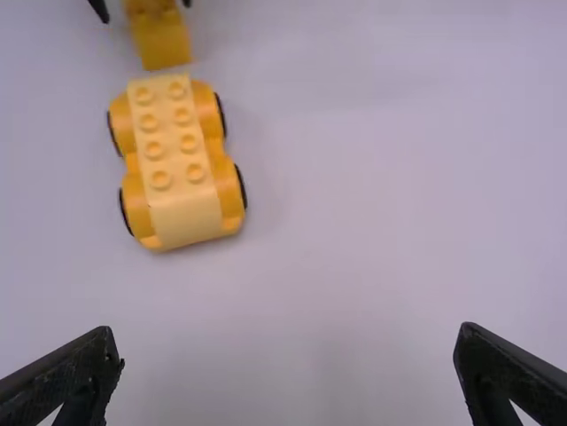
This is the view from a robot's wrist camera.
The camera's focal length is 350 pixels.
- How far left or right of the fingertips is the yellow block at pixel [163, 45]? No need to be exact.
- Around 8 cm to the left.
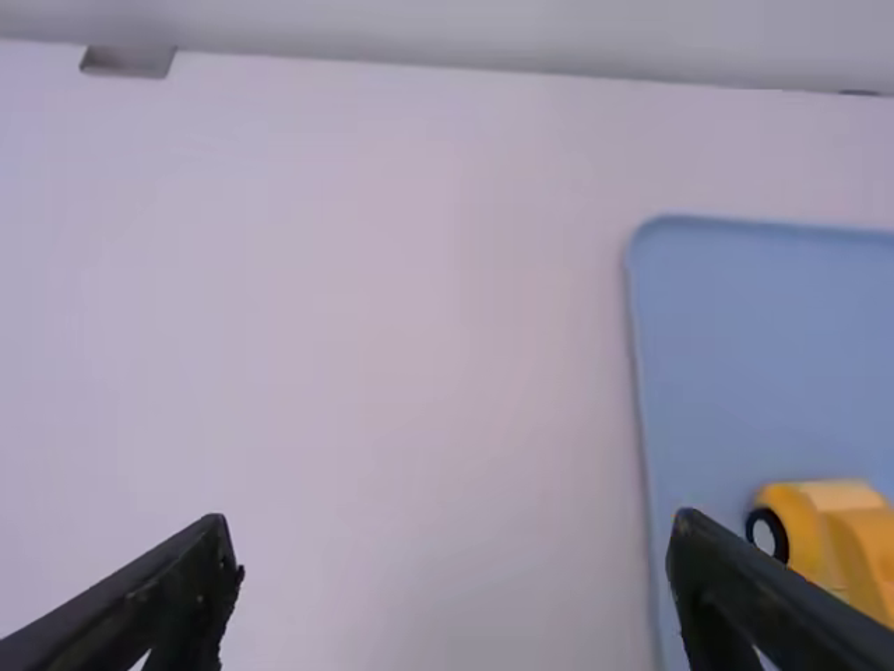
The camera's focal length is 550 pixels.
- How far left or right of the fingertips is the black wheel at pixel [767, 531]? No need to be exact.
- Around 15 cm to the right.
